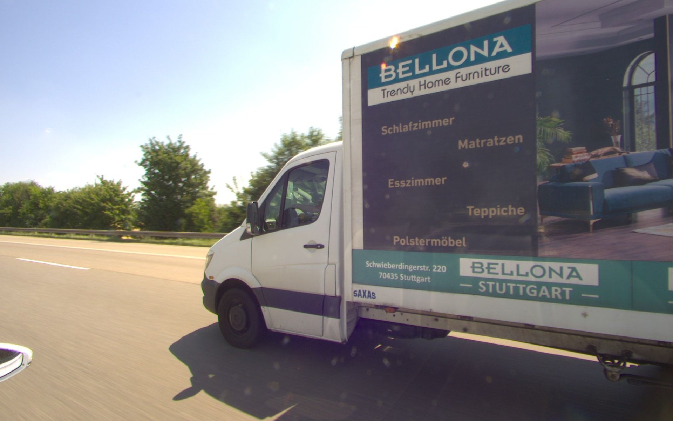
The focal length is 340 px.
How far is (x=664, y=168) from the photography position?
202 cm

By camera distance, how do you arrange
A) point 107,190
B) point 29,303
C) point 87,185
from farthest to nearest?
point 87,185 → point 107,190 → point 29,303

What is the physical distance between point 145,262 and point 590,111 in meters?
13.6

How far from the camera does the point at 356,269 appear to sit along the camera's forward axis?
3225 mm

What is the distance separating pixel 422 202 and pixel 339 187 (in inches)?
34.1

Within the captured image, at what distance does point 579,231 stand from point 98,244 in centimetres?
2553

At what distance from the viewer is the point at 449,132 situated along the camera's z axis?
2630 millimetres

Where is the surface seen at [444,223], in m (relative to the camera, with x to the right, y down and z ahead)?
(0.84, 0.05, 2.69)

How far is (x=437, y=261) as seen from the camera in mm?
2696

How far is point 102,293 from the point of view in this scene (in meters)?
7.17

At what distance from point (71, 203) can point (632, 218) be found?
45.5 meters

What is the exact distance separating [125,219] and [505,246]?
37000mm

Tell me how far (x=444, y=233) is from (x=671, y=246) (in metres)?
1.30

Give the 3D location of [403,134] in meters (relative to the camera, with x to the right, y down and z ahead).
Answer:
(0.60, -0.72, 3.13)

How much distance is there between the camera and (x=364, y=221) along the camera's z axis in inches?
132

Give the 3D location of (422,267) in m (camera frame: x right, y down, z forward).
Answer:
(0.74, 0.42, 2.98)

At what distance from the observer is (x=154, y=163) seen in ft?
90.5

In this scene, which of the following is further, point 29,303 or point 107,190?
point 107,190

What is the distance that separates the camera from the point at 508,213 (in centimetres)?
245

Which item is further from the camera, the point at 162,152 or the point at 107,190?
the point at 107,190

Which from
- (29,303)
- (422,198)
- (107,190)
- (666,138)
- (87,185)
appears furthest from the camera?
(87,185)

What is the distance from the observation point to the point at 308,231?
3312 mm
